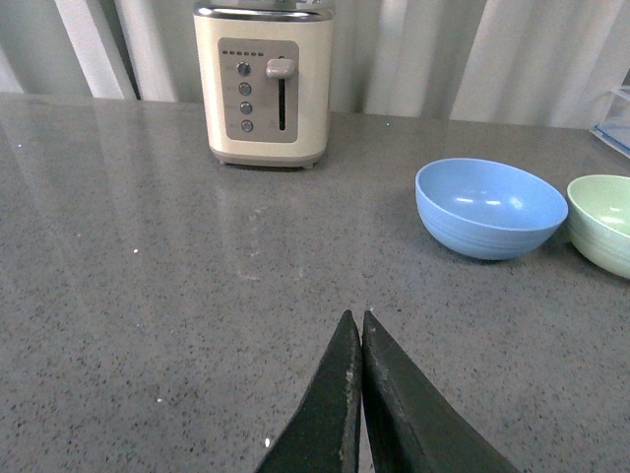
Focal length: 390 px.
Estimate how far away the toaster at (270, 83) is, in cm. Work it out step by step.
Real span ~ 14.1 cm
Edges: (202, 83), (329, 83)
Apparent span = 329 - 202 = 127 px
Depth = focal length * real span / apparent span = 390 * 14.1 / 127 = 43.3 cm
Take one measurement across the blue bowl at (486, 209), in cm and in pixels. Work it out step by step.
Real span ~ 11.4 cm
Edges: (416, 192), (556, 227)
Apparent span = sqrt((556 - 416)**2 + (227 - 192)**2) = 144 px
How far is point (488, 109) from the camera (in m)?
0.69
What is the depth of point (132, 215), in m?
0.41
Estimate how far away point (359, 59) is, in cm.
65.6
